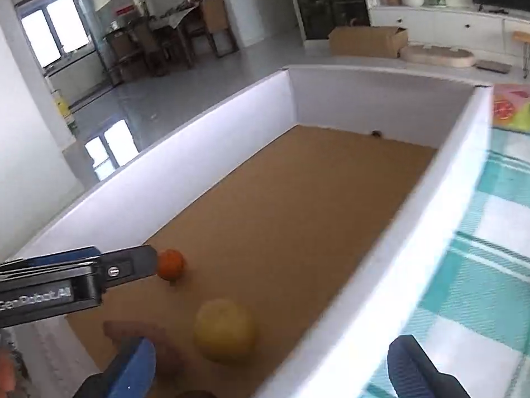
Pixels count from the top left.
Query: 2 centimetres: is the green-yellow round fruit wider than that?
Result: Yes.
